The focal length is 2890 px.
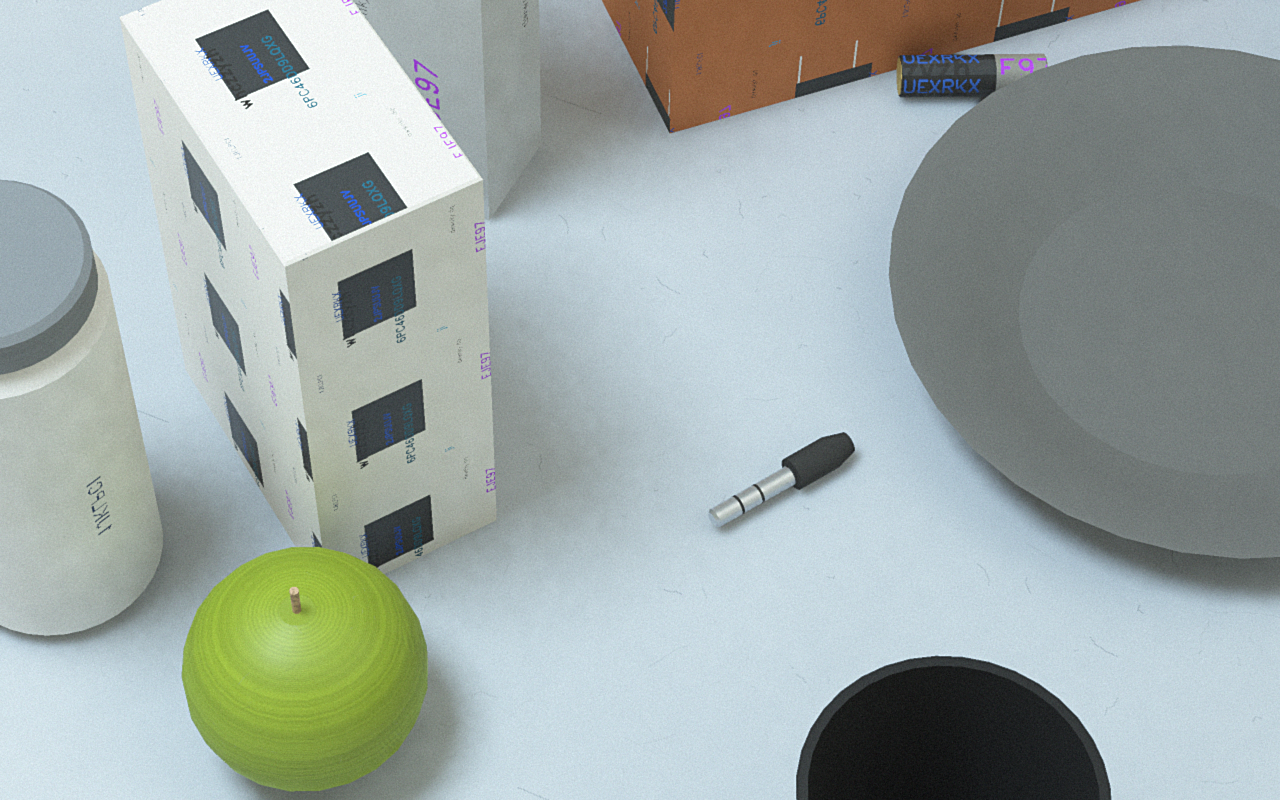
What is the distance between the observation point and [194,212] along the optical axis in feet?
2.636

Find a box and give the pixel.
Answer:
[322,268]

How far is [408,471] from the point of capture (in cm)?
83.8

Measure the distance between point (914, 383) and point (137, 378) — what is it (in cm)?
24.6

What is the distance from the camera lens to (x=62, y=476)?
0.791 meters

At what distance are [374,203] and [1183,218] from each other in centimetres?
32.5

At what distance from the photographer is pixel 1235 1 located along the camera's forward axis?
1018mm

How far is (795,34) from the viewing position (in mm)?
959

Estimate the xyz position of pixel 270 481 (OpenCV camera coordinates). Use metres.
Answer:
(-0.111, 0.025, 0.870)

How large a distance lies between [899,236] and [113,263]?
0.255 metres

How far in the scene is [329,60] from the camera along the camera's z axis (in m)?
0.774

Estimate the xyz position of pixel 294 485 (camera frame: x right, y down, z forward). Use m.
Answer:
(-0.101, 0.025, 0.841)

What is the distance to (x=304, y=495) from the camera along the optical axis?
2.736 ft

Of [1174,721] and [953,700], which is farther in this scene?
[1174,721]

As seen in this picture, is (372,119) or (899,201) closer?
(372,119)

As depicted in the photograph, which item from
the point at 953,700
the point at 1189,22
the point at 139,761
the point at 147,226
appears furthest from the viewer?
the point at 1189,22

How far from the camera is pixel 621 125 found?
97.9 cm

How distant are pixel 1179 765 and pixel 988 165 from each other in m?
0.217
